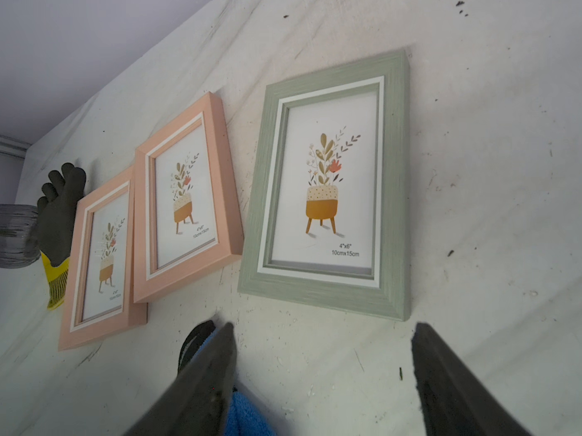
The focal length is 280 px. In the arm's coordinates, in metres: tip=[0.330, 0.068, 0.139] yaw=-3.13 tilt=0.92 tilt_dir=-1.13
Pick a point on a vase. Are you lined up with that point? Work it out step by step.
Vase: pixel (321, 195)
Where the gripper would land if lowered straight down: (401, 318)
Gap right in the picture ≈ -0.067 m
Gap up in the picture ≈ 0.092 m
Picture right, in the arm's axes = (cos(yaw), sin(yaw)) = (cos(-3.13), sin(-3.13)) = (-1.000, -0.012)
Picture up, in the arm's axes = (-sin(yaw), cos(yaw)) = (0.012, -1.000)
Move = gap right × picture right + gap up × picture up = -0.067 × (-1.000, -0.012) + 0.092 × (0.012, -1.000) = (0.068, -0.091) m
Goal = tip + move = (0.330, 0.068) + (0.068, -0.091) = (0.398, -0.023) m
Distance to move = √(0.068² + (-0.091)²) = 0.114 m
Lined up (within 0.02 m)? 0.114 ≥ 0.02, so no
